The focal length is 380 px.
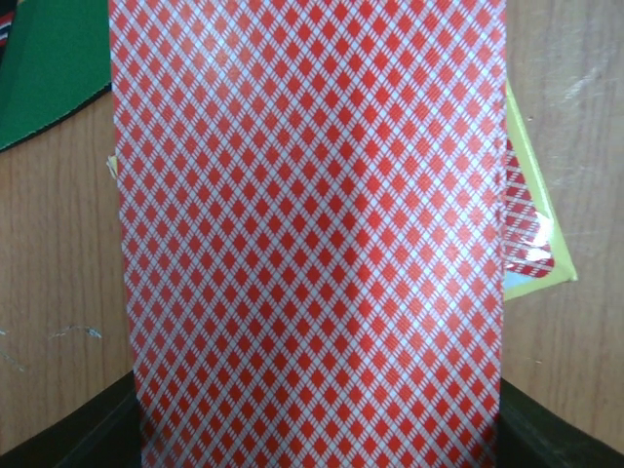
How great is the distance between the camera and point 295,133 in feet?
0.201

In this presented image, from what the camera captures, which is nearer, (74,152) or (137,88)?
(137,88)

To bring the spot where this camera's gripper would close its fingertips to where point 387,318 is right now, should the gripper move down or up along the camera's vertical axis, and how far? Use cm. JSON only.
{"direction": "up", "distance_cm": 2.1}

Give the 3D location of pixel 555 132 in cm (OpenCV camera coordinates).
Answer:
(6.3, -2.7, 9.7)

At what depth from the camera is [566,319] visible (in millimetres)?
100

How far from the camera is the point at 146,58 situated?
6.3 cm

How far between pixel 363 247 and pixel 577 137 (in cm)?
7.5

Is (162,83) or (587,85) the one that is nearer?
(162,83)

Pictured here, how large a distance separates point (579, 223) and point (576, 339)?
0.031m

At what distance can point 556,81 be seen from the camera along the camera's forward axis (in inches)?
3.78

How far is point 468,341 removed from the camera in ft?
0.200

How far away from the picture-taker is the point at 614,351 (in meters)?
0.099

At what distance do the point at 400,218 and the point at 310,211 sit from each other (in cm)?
1.4

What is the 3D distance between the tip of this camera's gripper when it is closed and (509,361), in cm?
5.5

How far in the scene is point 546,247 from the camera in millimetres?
99

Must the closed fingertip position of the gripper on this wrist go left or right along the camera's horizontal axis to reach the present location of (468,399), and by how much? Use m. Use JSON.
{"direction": "right", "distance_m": 0.025}

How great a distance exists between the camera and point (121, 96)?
6.4 cm

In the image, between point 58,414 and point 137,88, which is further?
point 58,414

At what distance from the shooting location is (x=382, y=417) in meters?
0.063

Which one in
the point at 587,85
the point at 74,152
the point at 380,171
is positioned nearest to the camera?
the point at 380,171

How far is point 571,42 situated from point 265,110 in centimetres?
8.5

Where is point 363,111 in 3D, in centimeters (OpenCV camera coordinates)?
(0.9, -2.0, 6.0)

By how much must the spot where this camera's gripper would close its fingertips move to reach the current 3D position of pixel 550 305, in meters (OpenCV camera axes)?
(0.064, -0.016, 0.005)

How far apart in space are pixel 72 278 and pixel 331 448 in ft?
0.323

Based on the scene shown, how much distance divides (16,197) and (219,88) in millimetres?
98

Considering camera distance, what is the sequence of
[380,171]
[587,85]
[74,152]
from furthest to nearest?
[74,152], [587,85], [380,171]

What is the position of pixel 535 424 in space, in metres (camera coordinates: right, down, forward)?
(0.035, 0.029, 0.057)
